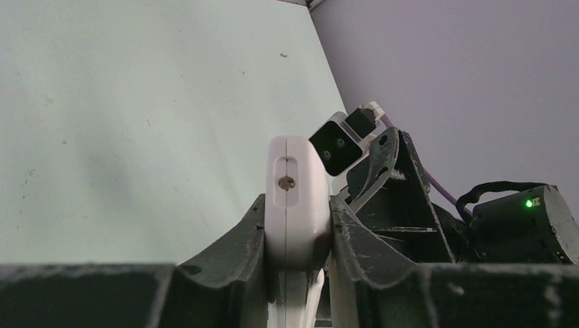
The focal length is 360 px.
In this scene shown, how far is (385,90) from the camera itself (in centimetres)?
81.4

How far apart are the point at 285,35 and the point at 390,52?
0.237 metres

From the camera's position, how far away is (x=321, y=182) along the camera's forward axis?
120 mm

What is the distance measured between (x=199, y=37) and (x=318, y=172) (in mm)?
541

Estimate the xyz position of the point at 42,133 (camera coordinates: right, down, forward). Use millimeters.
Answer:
(-271, -33, 404)

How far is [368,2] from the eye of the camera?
0.797 metres

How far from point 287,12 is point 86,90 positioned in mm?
478

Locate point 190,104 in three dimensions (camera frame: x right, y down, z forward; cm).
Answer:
(-14.8, -8.9, 54.4)

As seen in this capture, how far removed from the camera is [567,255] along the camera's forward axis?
210 millimetres

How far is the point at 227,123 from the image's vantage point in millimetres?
583

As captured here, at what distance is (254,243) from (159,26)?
21.26 inches

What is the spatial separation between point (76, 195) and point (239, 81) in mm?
317

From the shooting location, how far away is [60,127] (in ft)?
1.369

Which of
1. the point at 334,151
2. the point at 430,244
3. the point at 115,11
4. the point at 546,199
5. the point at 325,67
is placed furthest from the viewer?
the point at 325,67

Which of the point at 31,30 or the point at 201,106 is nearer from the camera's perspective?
the point at 31,30

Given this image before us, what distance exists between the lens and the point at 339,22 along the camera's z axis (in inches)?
33.63

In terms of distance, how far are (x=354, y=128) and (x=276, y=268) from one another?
0.672ft

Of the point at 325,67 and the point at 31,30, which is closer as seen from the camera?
the point at 31,30

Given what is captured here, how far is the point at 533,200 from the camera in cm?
22.8

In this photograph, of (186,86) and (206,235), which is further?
(186,86)

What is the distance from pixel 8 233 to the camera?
0.361m

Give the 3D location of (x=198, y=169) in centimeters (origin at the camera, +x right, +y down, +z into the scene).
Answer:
(-13.1, 0.7, 52.3)

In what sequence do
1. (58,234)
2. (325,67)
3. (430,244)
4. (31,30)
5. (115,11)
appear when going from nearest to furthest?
(430,244)
(58,234)
(31,30)
(115,11)
(325,67)
